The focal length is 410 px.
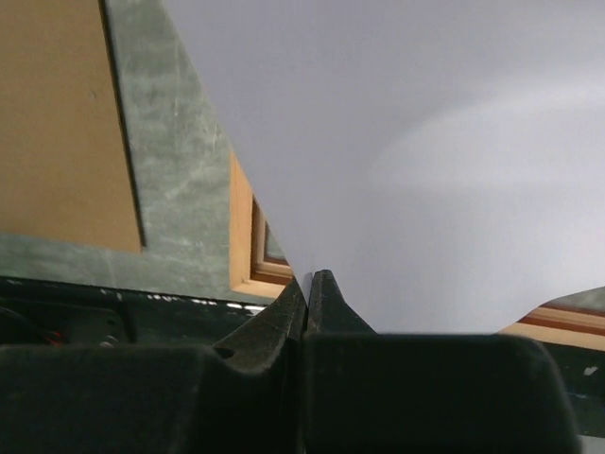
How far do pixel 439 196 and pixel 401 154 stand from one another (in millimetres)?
35

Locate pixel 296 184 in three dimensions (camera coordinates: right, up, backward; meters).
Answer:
(-0.003, 0.025, -0.247)

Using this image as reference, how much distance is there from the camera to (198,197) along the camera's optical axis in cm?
27.3

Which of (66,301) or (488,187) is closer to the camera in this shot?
(488,187)

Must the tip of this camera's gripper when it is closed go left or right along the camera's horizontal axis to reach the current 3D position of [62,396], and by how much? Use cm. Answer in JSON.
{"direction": "left", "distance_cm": 2.3}

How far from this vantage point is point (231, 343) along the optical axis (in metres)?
0.08

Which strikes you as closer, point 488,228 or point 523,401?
point 523,401

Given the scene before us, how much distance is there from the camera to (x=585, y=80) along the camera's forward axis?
0.19m

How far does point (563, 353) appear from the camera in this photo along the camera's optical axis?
0.30 meters

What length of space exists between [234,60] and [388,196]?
11.4cm

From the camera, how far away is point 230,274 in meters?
0.28

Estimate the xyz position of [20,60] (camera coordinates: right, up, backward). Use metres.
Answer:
(-0.154, 0.091, -0.233)

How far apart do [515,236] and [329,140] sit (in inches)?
5.12

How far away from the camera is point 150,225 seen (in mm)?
293

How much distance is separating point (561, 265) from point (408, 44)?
172 millimetres

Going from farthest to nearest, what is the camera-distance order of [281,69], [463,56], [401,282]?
[401,282] > [281,69] > [463,56]

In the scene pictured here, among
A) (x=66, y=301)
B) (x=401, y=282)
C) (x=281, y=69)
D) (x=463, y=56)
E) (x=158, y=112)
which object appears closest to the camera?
(x=463, y=56)

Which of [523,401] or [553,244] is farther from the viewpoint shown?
[553,244]

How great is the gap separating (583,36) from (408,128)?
90 mm

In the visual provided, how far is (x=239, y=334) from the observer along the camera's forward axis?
0.286 feet

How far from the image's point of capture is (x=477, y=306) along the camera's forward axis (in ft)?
0.90

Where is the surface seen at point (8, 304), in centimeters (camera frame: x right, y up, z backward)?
(-23.7, -6.2, -34.7)

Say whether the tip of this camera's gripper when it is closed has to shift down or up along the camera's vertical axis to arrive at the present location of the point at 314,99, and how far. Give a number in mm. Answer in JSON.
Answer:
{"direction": "up", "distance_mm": 86}

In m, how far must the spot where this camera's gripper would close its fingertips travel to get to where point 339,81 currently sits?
0.11

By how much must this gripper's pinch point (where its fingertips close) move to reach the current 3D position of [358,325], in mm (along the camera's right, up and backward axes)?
(7, -4, 60)

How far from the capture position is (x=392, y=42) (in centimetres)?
19.6

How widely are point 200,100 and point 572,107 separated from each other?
7.86 inches
